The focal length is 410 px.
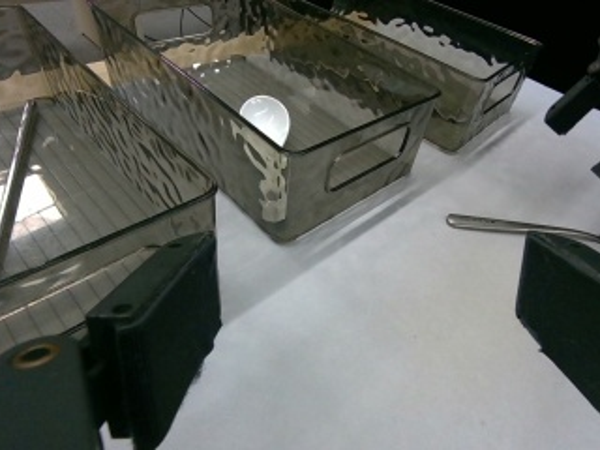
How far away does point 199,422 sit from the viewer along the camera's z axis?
19.5 centimetres

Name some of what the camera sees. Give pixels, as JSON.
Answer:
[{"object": "fork", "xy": [569, 231]}]

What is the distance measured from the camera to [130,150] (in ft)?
0.89

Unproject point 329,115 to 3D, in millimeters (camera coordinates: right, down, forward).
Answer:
(30, -108, 401)

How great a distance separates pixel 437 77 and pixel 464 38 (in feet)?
0.53

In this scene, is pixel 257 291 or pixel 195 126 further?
pixel 195 126

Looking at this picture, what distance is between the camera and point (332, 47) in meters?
0.36

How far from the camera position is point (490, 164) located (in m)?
0.37

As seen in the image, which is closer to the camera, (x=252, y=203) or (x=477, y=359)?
(x=477, y=359)

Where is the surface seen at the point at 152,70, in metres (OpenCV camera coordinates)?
(-0.108, -0.114, 0.311)

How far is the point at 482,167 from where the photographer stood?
0.37m

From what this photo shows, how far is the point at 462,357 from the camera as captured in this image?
0.750 ft

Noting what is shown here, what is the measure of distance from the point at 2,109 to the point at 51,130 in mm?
50

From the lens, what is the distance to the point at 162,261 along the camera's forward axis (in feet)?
0.28

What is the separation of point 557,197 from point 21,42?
1.519 ft

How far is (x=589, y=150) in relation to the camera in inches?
16.15

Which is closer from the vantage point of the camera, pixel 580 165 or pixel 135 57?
pixel 135 57

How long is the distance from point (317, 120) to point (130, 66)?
6.47 inches
